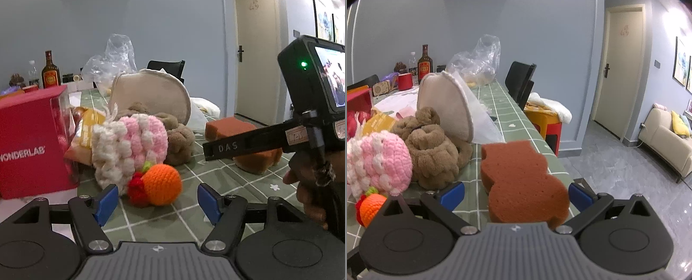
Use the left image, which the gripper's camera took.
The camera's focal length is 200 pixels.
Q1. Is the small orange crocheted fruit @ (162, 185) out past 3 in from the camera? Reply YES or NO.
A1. YES

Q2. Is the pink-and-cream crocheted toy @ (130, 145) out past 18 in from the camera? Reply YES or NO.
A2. NO

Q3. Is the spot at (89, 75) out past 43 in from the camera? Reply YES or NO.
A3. NO

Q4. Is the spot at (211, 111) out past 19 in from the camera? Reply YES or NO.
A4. YES

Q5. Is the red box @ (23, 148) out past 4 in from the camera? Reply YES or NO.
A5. YES

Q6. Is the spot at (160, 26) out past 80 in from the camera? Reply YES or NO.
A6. NO

